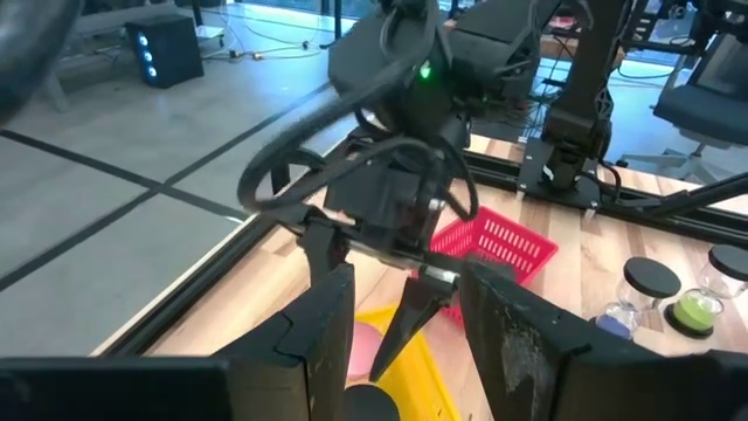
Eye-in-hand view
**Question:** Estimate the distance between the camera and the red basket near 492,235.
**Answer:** about 497 mm

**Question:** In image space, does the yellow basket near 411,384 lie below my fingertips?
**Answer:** yes

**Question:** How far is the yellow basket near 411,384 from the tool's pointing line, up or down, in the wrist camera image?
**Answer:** down 206 mm

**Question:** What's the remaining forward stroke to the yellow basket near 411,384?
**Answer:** about 173 mm

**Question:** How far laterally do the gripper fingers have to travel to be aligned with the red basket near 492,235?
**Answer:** right 141 mm

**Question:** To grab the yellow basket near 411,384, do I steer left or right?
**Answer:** right

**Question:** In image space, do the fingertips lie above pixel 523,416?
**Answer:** yes

